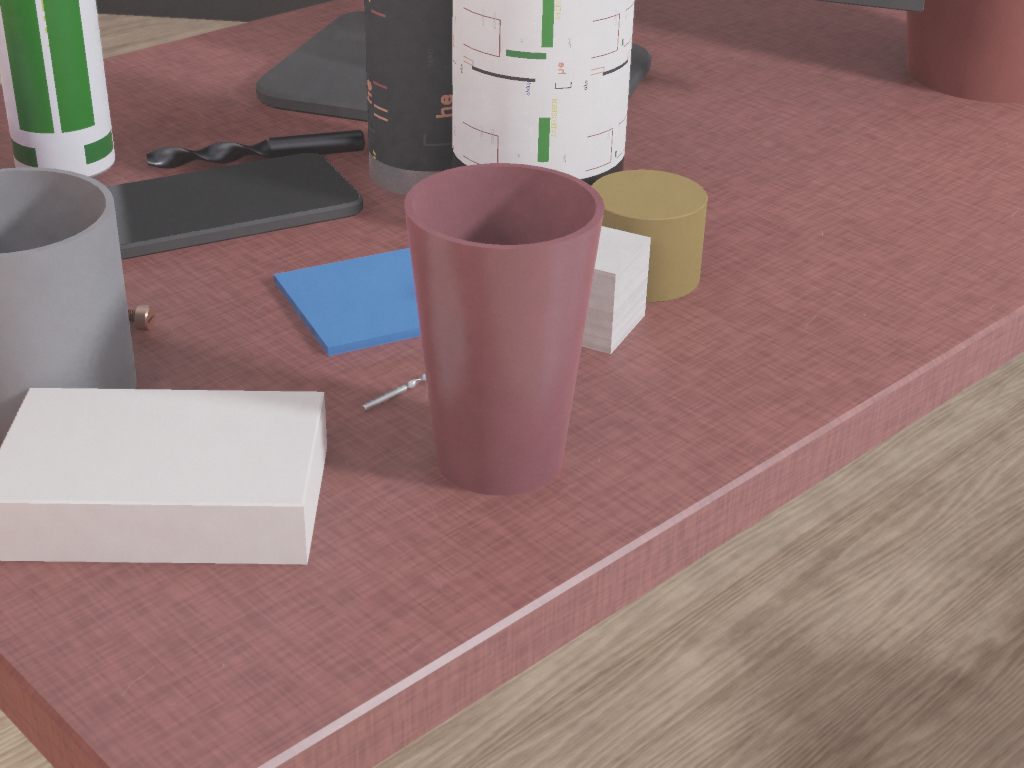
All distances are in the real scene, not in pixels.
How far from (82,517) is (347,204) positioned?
0.297 m

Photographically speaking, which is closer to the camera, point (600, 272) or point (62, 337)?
point (62, 337)

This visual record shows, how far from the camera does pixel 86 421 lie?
0.579m

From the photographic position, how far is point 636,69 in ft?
3.165

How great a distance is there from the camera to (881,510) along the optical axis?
2072 millimetres

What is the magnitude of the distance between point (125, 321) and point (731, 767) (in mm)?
1194

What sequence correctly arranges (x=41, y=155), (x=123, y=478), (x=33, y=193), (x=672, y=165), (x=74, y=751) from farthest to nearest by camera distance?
(x=672, y=165), (x=41, y=155), (x=33, y=193), (x=123, y=478), (x=74, y=751)

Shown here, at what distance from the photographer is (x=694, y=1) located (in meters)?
1.116

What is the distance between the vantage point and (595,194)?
562mm

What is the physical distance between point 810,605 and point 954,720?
0.777ft

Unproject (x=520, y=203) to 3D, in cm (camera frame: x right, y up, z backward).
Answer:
(0.3, 6.9, -58.7)

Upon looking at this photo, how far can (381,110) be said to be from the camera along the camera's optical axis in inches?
31.67

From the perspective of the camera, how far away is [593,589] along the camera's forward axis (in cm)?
55.9

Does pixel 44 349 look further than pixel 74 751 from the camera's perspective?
Yes

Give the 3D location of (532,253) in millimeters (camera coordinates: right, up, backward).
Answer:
(7, 45, -525)

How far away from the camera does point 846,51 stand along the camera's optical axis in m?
1.031

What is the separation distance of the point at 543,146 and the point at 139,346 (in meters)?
0.212
